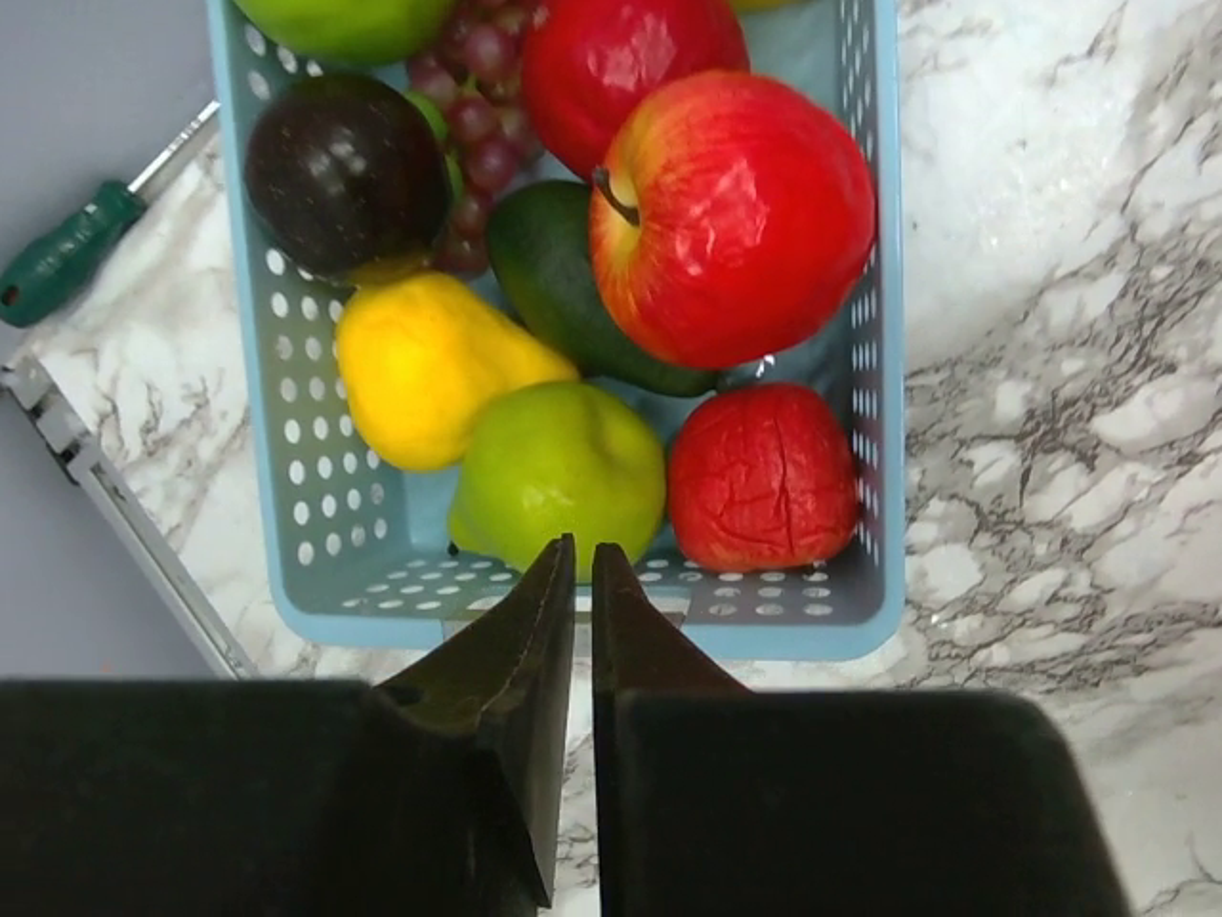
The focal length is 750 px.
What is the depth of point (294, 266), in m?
0.27
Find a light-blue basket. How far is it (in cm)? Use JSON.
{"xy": [871, 384], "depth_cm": 22.4}
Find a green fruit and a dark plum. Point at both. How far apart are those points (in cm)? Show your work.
Green fruit: at (558, 467), depth ≈ 23.9 cm
Dark plum: at (350, 170), depth ≈ 22.6 cm
Gap in the image plane ≈ 10.9 cm
Depth gap = 23.9 - 22.6 = 1.3 cm
Straight-line distance = √(gap in the image plane² + depth gap²) = √(10.9² + 1.3²) = 11.0 cm
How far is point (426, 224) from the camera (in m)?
0.25
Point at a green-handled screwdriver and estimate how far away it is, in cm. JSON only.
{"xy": [69, 258], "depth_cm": 34.6}
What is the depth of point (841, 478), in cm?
24.1
